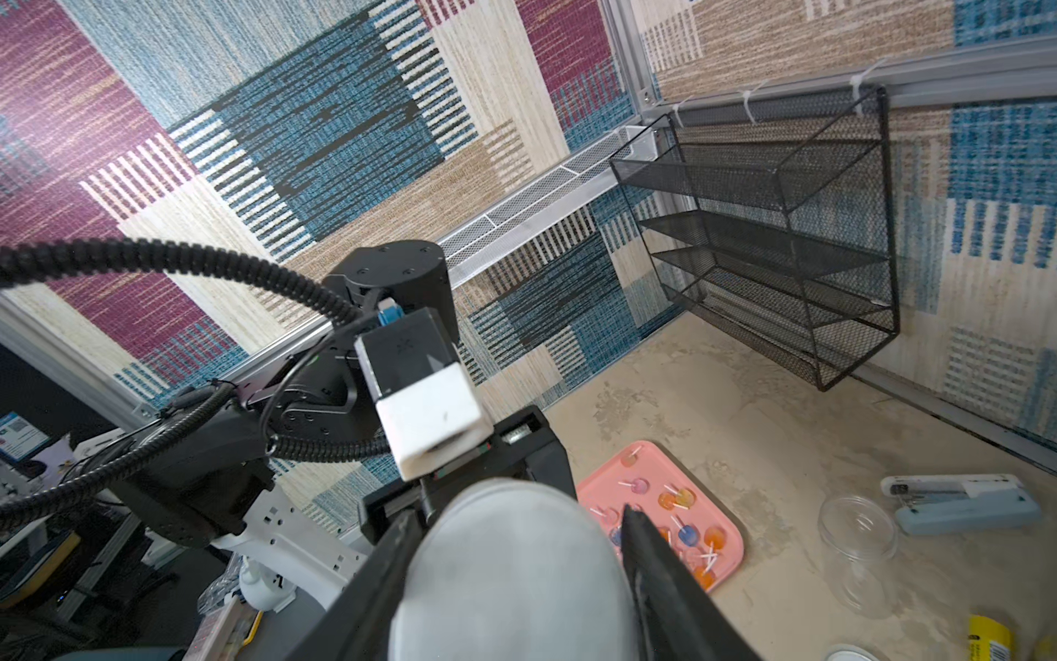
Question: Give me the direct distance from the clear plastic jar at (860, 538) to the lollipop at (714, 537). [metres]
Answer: 0.172 metres.

